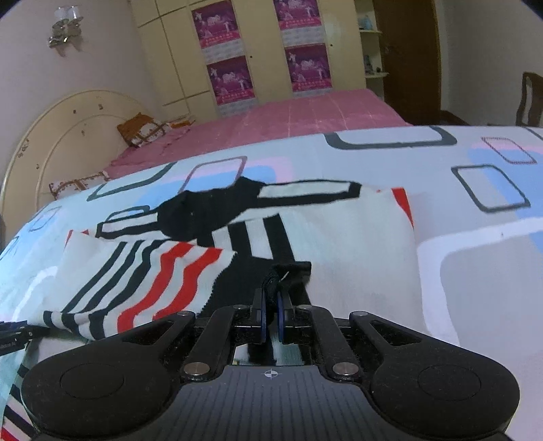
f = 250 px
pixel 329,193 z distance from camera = 29.4 centimeters
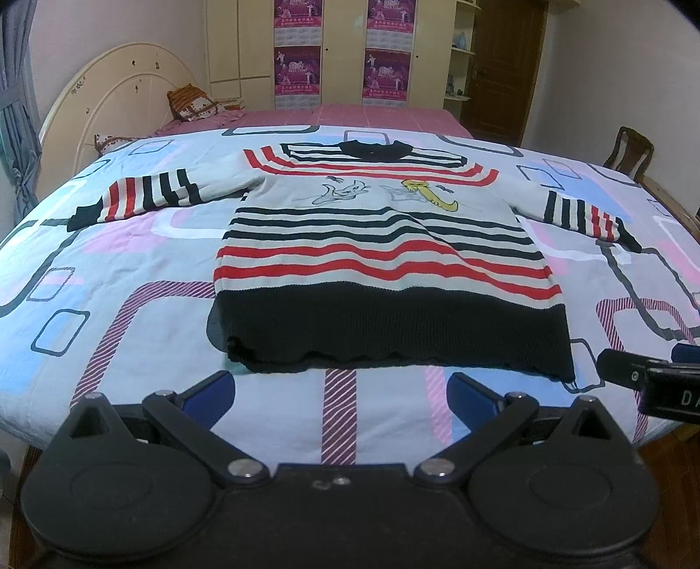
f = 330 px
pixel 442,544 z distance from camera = 4.0 centimeters
